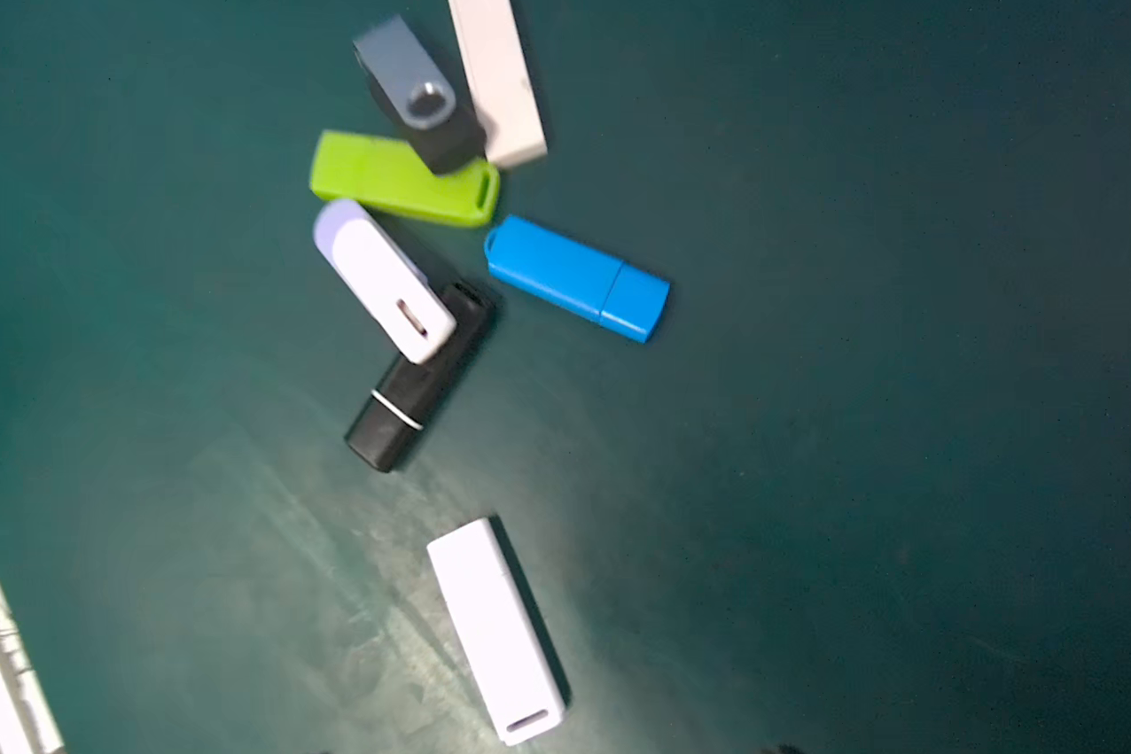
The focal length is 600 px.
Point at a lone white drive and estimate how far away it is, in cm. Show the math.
Pixel: (495, 630)
Edge pixels: (463, 645), (529, 619)
Size in pixels = sqrt((529 - 463)^2 + (645 - 619)^2) = 71 px
Real size ≈ 2.0 cm
Depth = focal length * real size / size in pixels = 600 * 2.0 / 71 = 16.9 cm
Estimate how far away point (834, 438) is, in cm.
16.0
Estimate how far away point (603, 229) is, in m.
0.17
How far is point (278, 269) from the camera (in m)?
0.19
